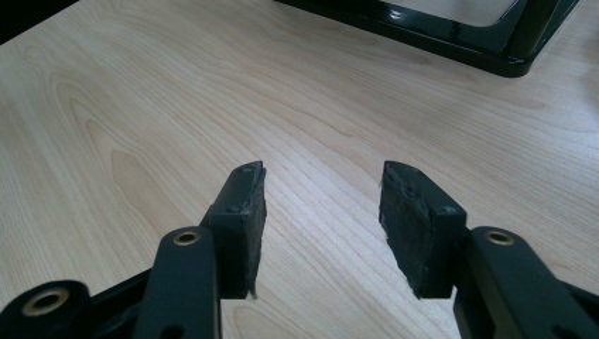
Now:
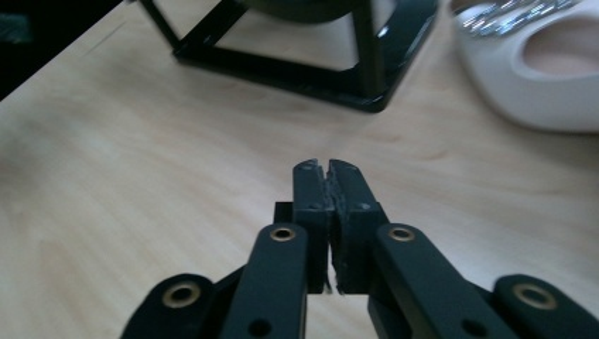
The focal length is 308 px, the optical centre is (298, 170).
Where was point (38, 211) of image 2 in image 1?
[109, 120]
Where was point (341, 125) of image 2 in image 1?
[472, 83]
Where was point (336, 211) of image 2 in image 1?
on the gripper
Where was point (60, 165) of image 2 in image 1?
[133, 79]
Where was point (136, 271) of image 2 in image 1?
hidden
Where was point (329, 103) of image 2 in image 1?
[456, 60]
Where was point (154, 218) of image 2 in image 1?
[249, 145]
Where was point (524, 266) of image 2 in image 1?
out of view
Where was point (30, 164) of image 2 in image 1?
[98, 74]
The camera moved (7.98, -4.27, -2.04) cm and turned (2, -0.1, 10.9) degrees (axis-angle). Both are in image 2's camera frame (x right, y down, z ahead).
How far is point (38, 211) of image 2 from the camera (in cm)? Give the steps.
Match in image 1: (109, 120)
Lens distortion: small
Corrected for the turn = (109, 120) rotated by (-2, 0.1, -10.9) degrees = (105, 167)
Parallax in x = 105 − 38 = 67 px
Pixels from centre = 105 − 298 = -193 px
Depth = (focal length × move right − pixels from centre × move ahead) / parallax = (308 × 7.98 − (-193) × (-2.04)) / 67 = (2457.84 − 393.72) / 67 = 2064.12 / 67 = 30.8 cm
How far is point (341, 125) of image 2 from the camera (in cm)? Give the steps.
Match in image 1: (472, 83)
Lens distortion: small
Corrected for the turn = (472, 83) rotated by (-2, 0.1, -10.9) degrees = (452, 63)
Parallax in x = 452 − 341 = 111 px
Pixels from centre = 452 − 298 = 154 px
Depth = (focal length × move right − pixels from centre × move ahead) / parallax = (308 × 7.98 − 154 × (-2.04)) / 111 = (2457.84 − (-314.16)) / 111 = 2772 / 111 = 25.0 cm
